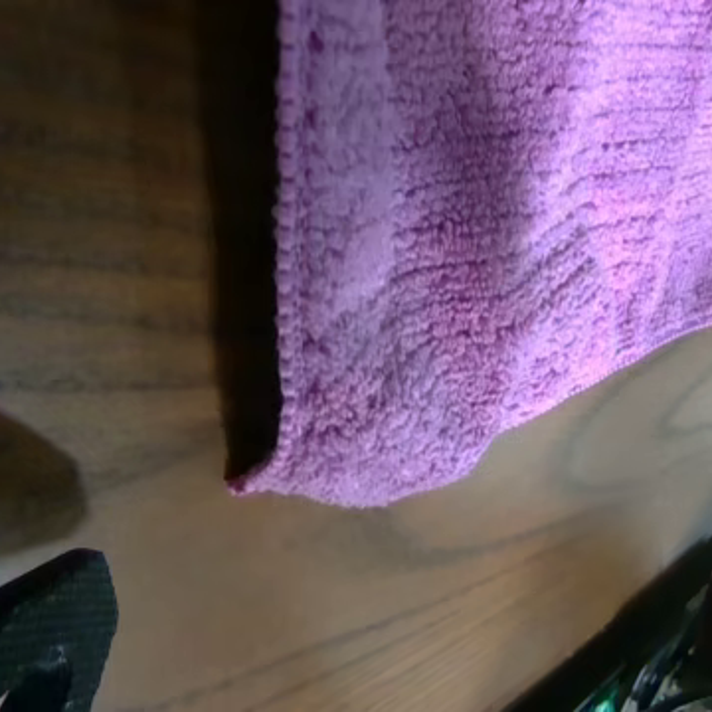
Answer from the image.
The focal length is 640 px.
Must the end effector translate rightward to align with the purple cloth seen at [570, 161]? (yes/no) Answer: yes
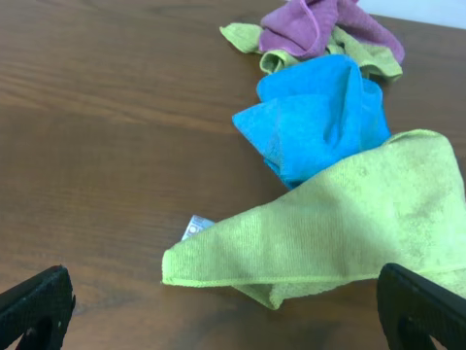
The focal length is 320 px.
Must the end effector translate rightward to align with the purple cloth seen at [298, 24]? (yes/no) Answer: yes
